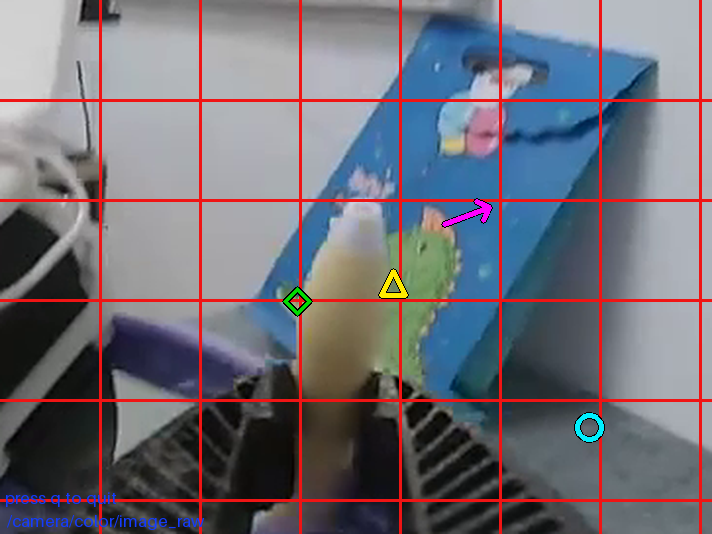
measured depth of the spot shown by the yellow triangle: 21.9 in
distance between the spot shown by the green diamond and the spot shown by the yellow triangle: 3.4 in
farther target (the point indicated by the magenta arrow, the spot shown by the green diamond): the spot shown by the green diamond
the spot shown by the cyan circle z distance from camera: 20.9 in
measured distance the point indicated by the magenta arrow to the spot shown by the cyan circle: 5.7 in
